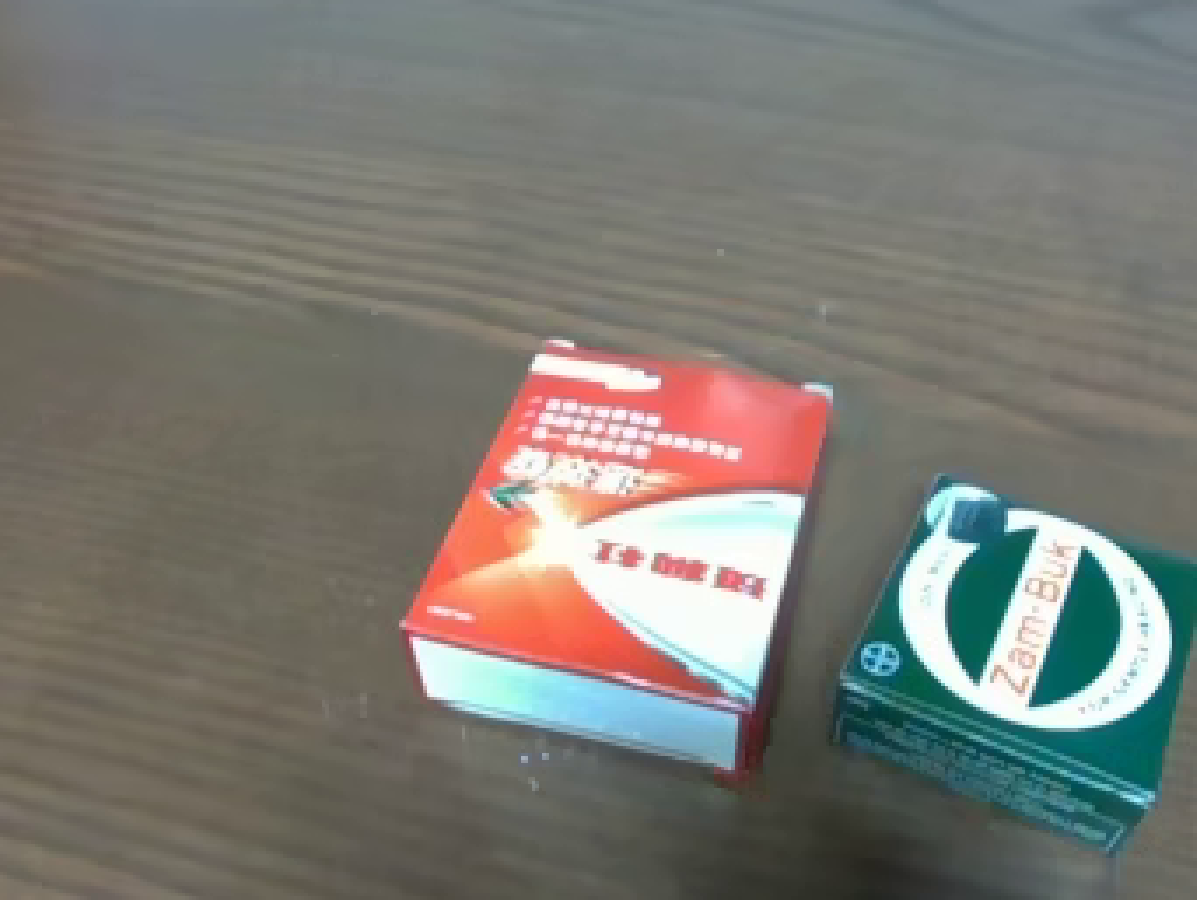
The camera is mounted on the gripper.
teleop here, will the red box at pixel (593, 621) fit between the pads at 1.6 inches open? no
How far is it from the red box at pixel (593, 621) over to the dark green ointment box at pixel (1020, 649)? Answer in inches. 3.3
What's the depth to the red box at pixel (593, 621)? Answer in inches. 8.8
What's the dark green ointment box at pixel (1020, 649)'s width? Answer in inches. 2.4
